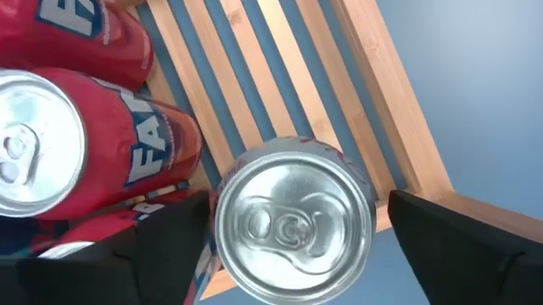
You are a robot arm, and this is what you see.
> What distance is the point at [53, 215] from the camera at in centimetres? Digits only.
12
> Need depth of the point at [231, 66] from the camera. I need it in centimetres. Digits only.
22
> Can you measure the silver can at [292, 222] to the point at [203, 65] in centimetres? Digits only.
17
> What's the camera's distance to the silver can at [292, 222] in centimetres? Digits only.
9
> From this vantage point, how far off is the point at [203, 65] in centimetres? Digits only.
22
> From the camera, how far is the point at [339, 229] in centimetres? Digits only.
9
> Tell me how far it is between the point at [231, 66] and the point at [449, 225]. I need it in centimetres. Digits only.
19
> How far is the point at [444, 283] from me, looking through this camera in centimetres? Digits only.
8
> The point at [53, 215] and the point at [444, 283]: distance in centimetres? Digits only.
15
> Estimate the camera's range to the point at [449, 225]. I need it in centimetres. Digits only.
7
